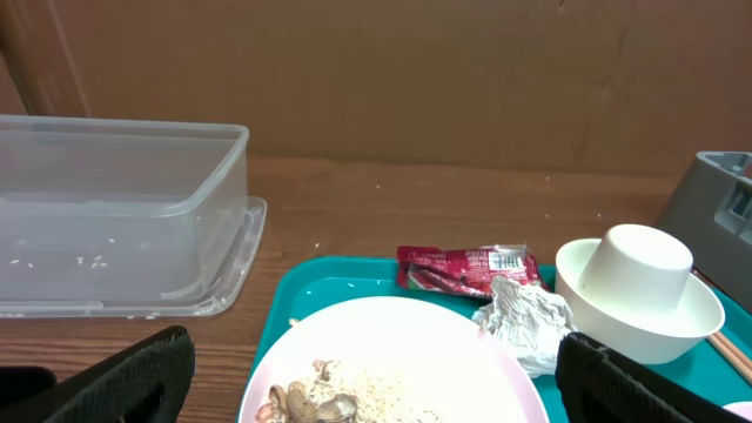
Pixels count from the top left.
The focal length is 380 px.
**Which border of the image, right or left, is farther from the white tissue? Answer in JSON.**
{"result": "left"}

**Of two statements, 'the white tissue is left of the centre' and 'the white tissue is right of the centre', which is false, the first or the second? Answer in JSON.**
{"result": "the first"}

